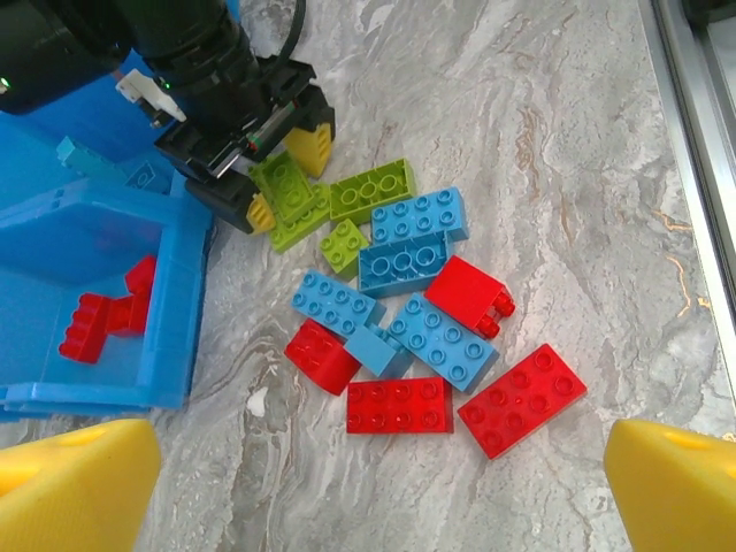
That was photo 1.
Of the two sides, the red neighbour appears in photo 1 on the right.
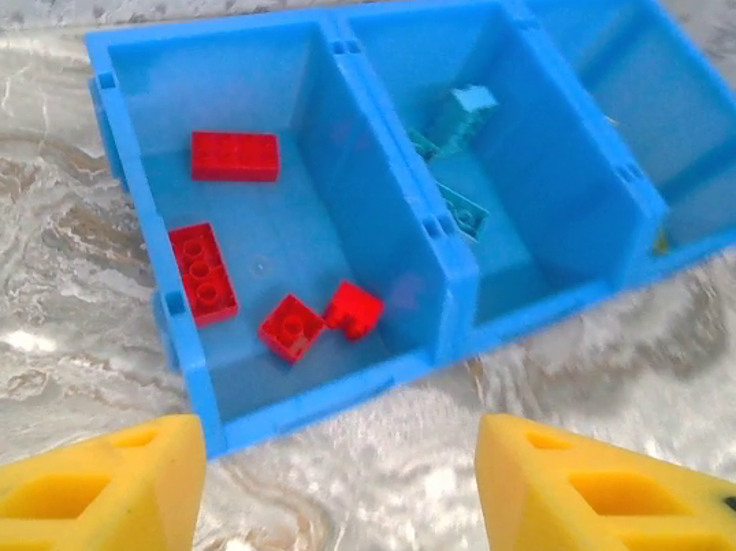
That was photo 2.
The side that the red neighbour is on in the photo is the left.
